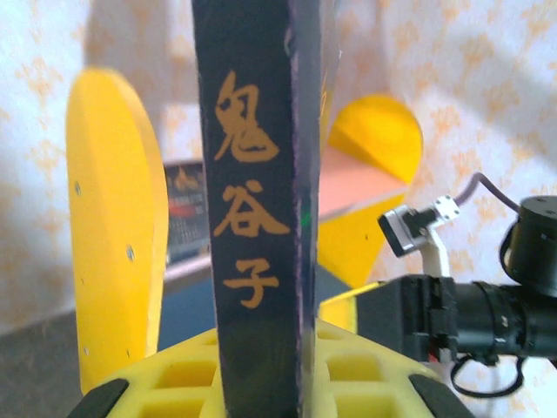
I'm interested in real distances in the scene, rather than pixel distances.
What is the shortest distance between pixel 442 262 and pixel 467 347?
67 mm

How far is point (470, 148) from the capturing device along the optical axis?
0.64m

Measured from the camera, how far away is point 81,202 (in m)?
0.37

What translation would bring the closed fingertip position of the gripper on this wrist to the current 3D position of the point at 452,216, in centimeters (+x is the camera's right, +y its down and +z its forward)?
(14.7, -2.9, 18.9)

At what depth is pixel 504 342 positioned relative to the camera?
257 millimetres

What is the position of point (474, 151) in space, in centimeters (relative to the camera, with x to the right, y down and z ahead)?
(37.3, -10.8, 63.2)

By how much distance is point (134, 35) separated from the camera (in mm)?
543

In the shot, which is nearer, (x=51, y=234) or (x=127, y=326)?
(x=127, y=326)

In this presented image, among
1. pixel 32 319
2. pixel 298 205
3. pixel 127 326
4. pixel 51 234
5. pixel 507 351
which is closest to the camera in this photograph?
pixel 298 205

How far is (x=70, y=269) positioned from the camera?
668 mm

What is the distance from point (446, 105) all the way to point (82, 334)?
2.413 ft

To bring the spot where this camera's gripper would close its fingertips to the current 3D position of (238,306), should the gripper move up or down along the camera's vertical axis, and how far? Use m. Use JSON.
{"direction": "up", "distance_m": 0.021}

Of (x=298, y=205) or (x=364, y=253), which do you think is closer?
(x=298, y=205)

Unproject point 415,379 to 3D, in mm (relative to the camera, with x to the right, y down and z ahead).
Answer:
(26, 31, 61)

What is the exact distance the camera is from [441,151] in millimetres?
674

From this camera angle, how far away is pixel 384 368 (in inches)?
2.60

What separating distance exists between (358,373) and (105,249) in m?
0.33

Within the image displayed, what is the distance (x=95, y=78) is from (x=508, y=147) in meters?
0.64

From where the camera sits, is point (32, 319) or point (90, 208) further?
point (32, 319)

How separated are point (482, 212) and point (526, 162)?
11.2 cm

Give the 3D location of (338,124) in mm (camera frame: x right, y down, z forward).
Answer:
(132, -174, 701)

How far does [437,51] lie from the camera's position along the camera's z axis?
0.64m

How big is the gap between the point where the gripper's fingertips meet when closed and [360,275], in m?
0.67

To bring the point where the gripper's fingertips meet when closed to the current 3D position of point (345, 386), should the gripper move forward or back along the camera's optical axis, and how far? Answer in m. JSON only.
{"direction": "back", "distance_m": 0.034}

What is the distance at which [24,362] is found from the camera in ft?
1.94

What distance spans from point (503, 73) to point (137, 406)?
713 millimetres

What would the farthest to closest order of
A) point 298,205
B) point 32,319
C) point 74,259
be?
point 32,319 > point 74,259 > point 298,205
